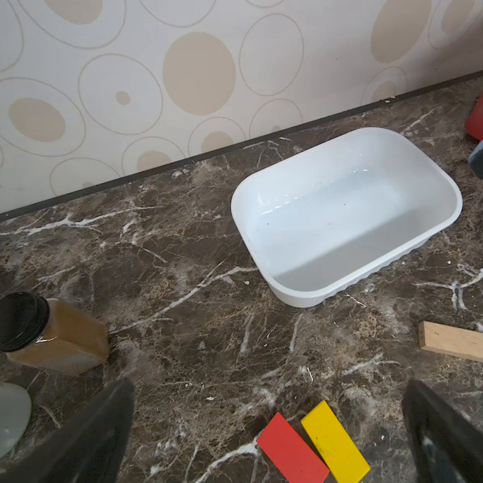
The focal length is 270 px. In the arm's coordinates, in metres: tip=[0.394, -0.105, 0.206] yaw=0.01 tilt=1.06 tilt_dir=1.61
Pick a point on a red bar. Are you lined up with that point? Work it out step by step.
Red bar: at (299, 465)
Going straight down, the gripper lands at: (280, 417)
Gap right in the image ≈ 0.016 m
Gap up in the image ≈ -0.033 m
Image right, in the arm's axes = (cos(yaw), sin(yaw)) = (cos(0.01), sin(0.01)) = (1.000, 0.010)
Image up, in the arm's axes = (-sin(yaw), cos(yaw)) = (-0.010, 1.000)
Move = gap right × image right + gap up × image up = 0.016 × (1.000, 0.010) + (-0.033) × (-0.010, 1.000) = (0.016, -0.033) m
Goal = tip + move = (0.394, -0.105) + (0.016, -0.033) = (0.410, -0.138) m
Distance to move = √(0.016² + (-0.033)²) = 0.037 m
Lined up (within 0.02 m)? 0.037 ≥ 0.02, so no
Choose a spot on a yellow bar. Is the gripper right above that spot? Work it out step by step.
Yellow bar: at (337, 448)
Going straight down, the gripper lands at: (280, 417)
Gap right in the image ≈ 0.049 m
Gap up in the image ≈ -0.022 m
Image right, in the arm's axes = (cos(yaw), sin(yaw)) = (cos(0.01), sin(0.01)) = (1.000, 0.010)
Image up, in the arm's axes = (-sin(yaw), cos(yaw)) = (-0.010, 1.000)
Move = gap right × image right + gap up × image up = 0.049 × (1.000, 0.010) + (-0.022) × (-0.010, 1.000) = (0.049, -0.022) m
Goal = tip + move = (0.394, -0.105) + (0.049, -0.022) = (0.443, -0.127) m
Distance to move = √(0.049² + (-0.022)²) = 0.054 m
Lined up (within 0.02 m)? 0.054 ≥ 0.02, so no
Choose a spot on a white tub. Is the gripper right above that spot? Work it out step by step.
White tub: at (337, 210)
Going straight down, the gripper lands at: (280, 417)
Gap right in the image ≈ 0.083 m
Gap up in the image ≈ 0.227 m
Image right, in the arm's axes = (cos(yaw), sin(yaw)) = (cos(0.01), sin(0.01)) = (1.000, 0.010)
Image up, in the arm's axes = (-sin(yaw), cos(yaw)) = (-0.010, 1.000)
Move = gap right × image right + gap up × image up = 0.083 × (1.000, 0.010) + 0.227 × (-0.010, 1.000) = (0.081, 0.228) m
Goal = tip + move = (0.394, -0.105) + (0.081, 0.228) = (0.475, 0.123) m
Distance to move = √(0.081² + 0.228²) = 0.242 m
Lined up (within 0.02 m)? 0.242 ≥ 0.02, so no
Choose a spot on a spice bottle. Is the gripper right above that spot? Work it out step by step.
Spice bottle: at (47, 334)
Going straight down, the gripper lands at: (280, 417)
Gap right in the image ≈ -0.188 m
Gap up in the image ≈ 0.052 m
Image right, in the arm's axes = (cos(yaw), sin(yaw)) = (cos(0.01), sin(0.01)) = (1.000, 0.010)
Image up, in the arm's axes = (-sin(yaw), cos(yaw)) = (-0.010, 1.000)
Move = gap right × image right + gap up × image up = -0.188 × (1.000, 0.010) + 0.052 × (-0.010, 1.000) = (-0.189, 0.050) m
Goal = tip + move = (0.394, -0.105) + (-0.189, 0.050) = (0.205, -0.055) m
Distance to move = √((-0.189)² + 0.050²) = 0.196 m
Lined up (within 0.02 m)? 0.196 ≥ 0.02, so no
